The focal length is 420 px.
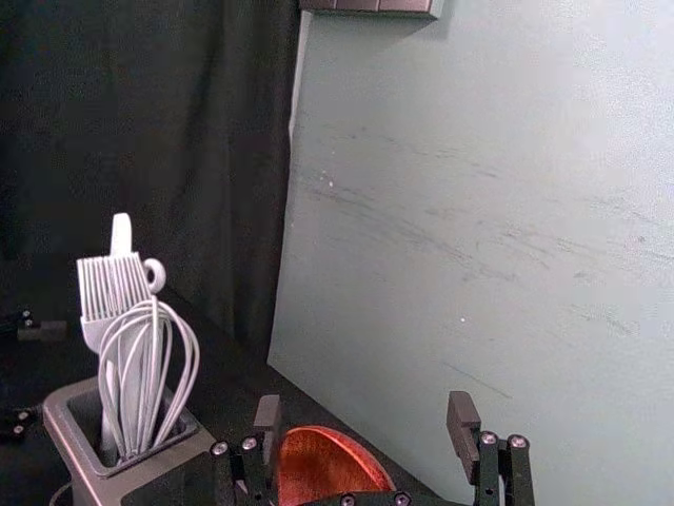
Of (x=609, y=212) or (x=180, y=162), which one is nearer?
(x=609, y=212)

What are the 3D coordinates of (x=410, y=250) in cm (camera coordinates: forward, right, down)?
(71.5, 12.7, -0.6)

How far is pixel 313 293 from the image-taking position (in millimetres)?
885

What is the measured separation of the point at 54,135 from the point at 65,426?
23.70 inches

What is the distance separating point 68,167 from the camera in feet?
2.236

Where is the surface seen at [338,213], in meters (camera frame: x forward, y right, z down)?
(0.803, 0.004, -0.078)

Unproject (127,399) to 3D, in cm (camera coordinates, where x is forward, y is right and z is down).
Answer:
(21.6, -11.0, 7.6)

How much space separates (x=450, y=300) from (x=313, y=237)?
0.312 meters

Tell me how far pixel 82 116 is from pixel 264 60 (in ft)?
1.062

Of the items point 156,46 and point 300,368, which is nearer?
point 156,46

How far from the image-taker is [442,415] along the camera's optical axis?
0.734 meters

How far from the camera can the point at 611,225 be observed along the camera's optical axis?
0.521 meters

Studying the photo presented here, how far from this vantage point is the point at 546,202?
0.565m

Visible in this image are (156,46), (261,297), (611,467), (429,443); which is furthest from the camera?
(261,297)

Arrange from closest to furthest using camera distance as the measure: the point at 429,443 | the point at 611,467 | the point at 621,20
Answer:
1. the point at 621,20
2. the point at 611,467
3. the point at 429,443

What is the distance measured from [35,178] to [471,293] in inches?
28.36

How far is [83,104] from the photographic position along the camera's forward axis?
657 mm

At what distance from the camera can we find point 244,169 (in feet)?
2.726

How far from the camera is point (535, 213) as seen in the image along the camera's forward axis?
0.576 m

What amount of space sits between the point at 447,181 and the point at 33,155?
25.61 inches

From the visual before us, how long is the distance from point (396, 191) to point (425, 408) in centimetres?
39.6

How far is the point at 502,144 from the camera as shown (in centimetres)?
58.8

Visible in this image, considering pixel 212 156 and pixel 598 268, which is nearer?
pixel 598 268
